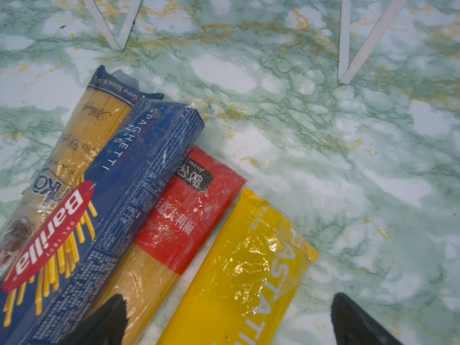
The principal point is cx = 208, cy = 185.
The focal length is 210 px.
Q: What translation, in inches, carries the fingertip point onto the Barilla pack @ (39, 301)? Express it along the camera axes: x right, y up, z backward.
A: (-4.7, -0.8, -1.6)
